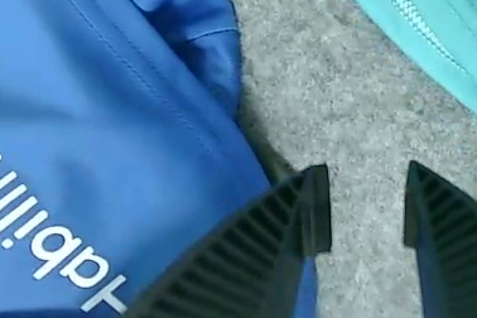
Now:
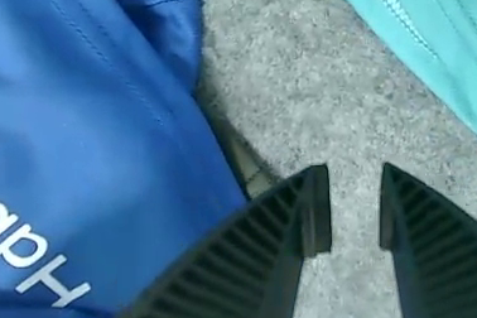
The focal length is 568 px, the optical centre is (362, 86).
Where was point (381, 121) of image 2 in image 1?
[414, 136]
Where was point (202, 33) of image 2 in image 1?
[240, 62]
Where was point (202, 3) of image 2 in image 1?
[239, 34]
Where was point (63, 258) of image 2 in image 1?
[123, 277]
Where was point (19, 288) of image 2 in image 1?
[84, 307]
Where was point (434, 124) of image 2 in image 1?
[465, 136]
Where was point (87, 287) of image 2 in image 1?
hidden
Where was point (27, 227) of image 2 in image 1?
[90, 250]
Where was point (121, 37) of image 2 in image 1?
[168, 70]
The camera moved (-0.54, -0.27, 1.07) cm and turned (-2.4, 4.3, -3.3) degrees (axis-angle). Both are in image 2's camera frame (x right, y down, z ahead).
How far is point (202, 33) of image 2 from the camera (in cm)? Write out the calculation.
Same point in image 1: (240, 62)
Lens distortion: small
Corrected for the turn = (240, 62) rotated by (2.4, -4.3, 3.3) degrees = (197, 29)
Disparity in x = 197 - 202 = -5 px, too small to triangulate
Estimated depth: about 22.7 cm
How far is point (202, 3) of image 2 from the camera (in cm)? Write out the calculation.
Same point in image 1: (239, 34)
Lens distortion: small
Corrected for the turn = (239, 34) rotated by (2.4, -4.3, 3.3) degrees = (197, 0)
Disparity in x = 197 - 202 = -5 px, too small to triangulate
Estimated depth: about 22.4 cm
